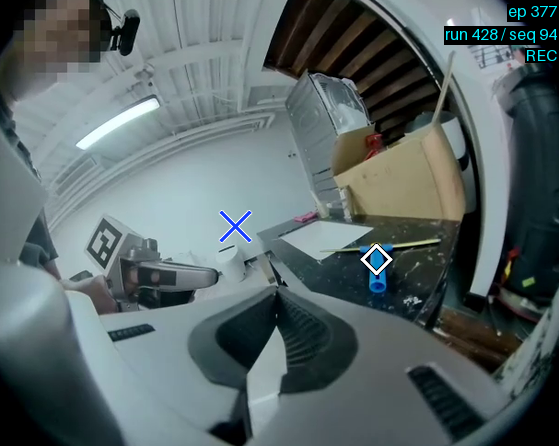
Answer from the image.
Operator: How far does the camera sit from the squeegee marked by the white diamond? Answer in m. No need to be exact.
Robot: Roughly 0.3 m from the viewpoint.
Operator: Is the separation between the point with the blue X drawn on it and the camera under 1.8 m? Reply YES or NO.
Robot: NO
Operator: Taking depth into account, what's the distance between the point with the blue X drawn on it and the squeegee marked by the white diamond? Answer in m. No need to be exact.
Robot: The distance is about 2.4 m.
